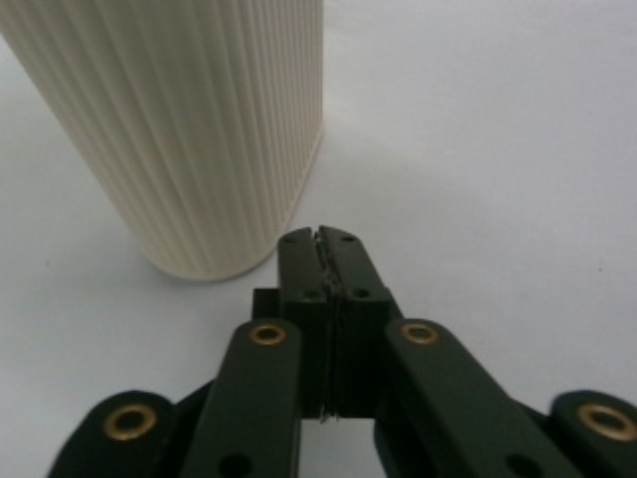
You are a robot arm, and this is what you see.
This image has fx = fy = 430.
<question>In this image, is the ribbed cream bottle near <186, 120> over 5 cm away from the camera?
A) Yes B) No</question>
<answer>A)</answer>
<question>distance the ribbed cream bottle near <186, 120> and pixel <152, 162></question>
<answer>1.4 cm.</answer>
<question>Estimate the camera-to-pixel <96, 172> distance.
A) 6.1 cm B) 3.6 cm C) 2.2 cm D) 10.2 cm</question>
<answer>D)</answer>
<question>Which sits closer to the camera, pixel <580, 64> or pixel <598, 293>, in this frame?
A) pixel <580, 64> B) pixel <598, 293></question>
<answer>B)</answer>
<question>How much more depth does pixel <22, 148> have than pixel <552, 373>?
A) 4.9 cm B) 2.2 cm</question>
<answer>A)</answer>
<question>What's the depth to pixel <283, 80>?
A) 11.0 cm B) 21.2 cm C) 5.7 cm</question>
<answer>A)</answer>
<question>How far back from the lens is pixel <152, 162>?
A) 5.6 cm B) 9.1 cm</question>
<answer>B)</answer>
